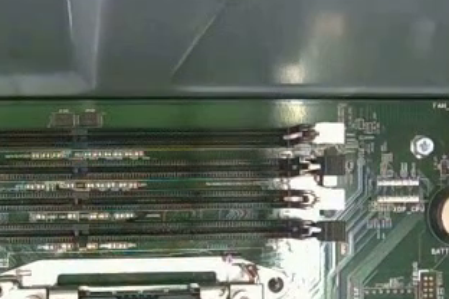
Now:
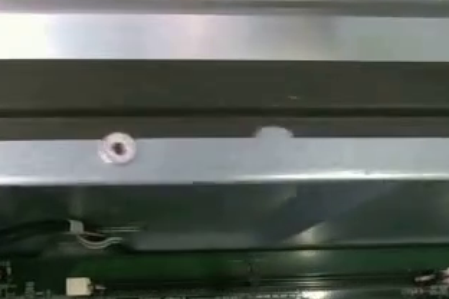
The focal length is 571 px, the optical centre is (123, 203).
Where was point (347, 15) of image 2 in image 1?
out of view
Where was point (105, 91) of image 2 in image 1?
out of view
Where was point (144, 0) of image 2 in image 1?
out of view
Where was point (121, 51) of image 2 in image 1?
out of view
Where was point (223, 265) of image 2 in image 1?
[45, 115]
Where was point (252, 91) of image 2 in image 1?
out of view
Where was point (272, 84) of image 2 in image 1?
out of view
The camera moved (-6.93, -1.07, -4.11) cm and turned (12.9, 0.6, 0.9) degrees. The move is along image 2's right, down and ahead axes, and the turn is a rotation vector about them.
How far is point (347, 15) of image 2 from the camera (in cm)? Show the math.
Match in image 1: out of view, so can't triangulate
Depth by eye ≈ 28.9 cm
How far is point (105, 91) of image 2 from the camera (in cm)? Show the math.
Match in image 1: out of view, so can't triangulate
Depth by eye ≈ 8.3 cm
